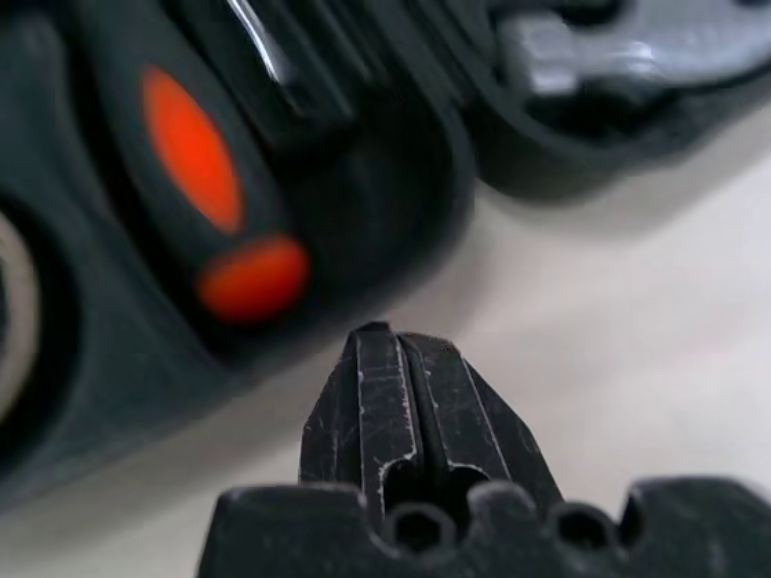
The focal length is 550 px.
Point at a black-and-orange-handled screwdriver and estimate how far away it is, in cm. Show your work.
Position in the image: (200, 173)
Endpoints: (132, 179), (241, 120)
Apparent size = √((241 - 132)² + (179 - 120)²) = 124 px
Real size ≈ 2.6 cm
Distance from the camera = focal length × real size / apparent size = 550 × 2.6 / 124 = 11.5 cm
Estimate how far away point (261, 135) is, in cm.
12.0
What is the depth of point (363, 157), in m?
0.130
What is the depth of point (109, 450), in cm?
9.5
